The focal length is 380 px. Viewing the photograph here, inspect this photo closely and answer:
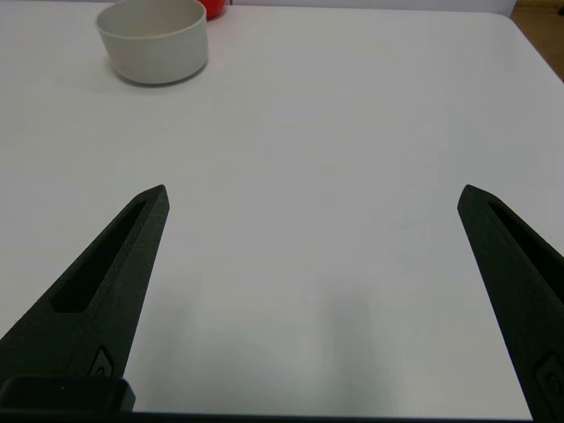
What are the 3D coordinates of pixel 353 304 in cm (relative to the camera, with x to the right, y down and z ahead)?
(4.1, 5.4, 21.9)

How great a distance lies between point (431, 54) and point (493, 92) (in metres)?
0.094

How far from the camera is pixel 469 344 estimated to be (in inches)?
7.98

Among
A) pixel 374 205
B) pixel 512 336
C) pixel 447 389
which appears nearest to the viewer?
pixel 512 336

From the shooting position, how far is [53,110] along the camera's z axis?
1.130ft

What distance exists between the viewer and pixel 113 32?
40.0 cm

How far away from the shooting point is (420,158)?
1.008 ft

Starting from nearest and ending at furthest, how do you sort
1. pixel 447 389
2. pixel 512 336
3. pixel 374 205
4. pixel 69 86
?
pixel 512 336 < pixel 447 389 < pixel 374 205 < pixel 69 86

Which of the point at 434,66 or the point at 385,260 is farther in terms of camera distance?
the point at 434,66

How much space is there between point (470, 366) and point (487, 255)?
0.115m

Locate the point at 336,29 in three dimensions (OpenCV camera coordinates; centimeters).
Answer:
(7.0, -23.3, 48.5)

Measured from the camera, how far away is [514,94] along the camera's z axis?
37.6 cm

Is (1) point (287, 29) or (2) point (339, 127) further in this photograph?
(1) point (287, 29)

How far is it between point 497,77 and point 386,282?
0.984ft

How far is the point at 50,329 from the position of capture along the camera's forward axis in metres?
0.074

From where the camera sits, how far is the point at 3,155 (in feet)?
0.987

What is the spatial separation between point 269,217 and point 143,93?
206 millimetres

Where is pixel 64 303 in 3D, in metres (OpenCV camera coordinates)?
(-0.049, 0.021, 0.083)

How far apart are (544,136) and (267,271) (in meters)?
0.274

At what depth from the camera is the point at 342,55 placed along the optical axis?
0.431 meters

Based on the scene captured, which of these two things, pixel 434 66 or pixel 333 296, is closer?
pixel 333 296

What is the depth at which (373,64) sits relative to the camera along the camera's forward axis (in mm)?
418

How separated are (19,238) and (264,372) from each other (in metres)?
0.180
